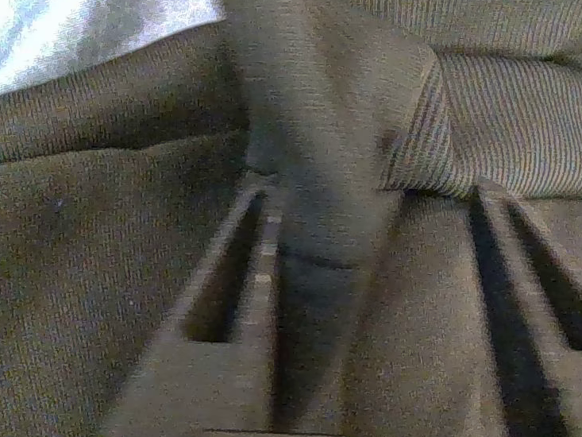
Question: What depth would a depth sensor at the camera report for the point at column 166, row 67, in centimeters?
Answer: Roughly 12.6 cm from the viewpoint.

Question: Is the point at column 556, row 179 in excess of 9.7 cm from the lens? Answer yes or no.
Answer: yes

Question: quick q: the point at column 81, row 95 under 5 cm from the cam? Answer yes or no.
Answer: no

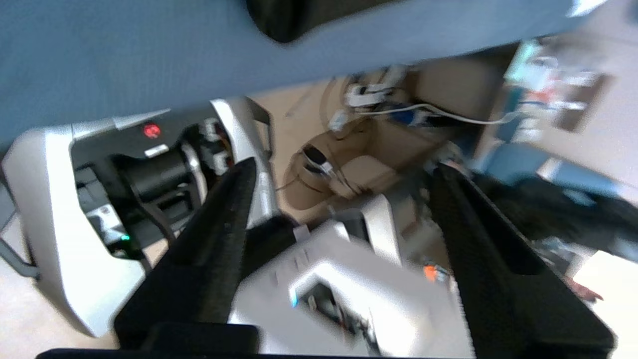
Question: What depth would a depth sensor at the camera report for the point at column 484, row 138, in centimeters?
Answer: Roughly 125.0 cm from the viewpoint.

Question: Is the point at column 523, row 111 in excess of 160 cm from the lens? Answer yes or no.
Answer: no

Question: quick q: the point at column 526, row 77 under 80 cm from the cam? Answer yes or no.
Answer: no

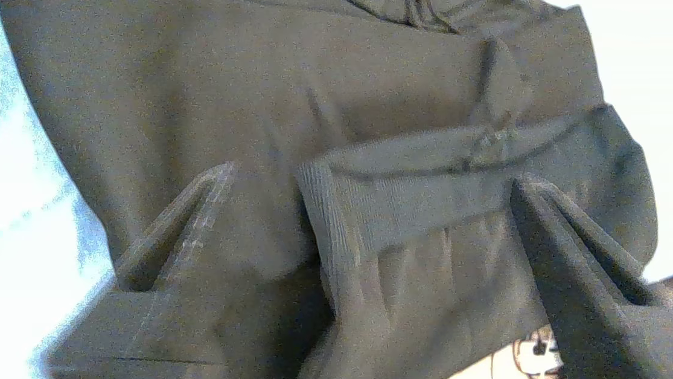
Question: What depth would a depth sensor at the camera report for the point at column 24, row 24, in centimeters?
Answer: Roughly 20.9 cm from the viewpoint.

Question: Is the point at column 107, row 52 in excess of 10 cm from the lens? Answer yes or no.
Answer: yes

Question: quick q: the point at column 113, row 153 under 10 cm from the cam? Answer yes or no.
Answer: no

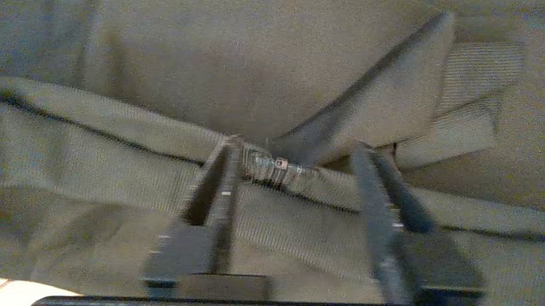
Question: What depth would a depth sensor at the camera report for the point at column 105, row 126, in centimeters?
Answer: Roughly 16.6 cm from the viewpoint.

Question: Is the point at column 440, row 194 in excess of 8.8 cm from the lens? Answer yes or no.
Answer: yes

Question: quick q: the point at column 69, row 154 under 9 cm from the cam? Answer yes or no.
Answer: no

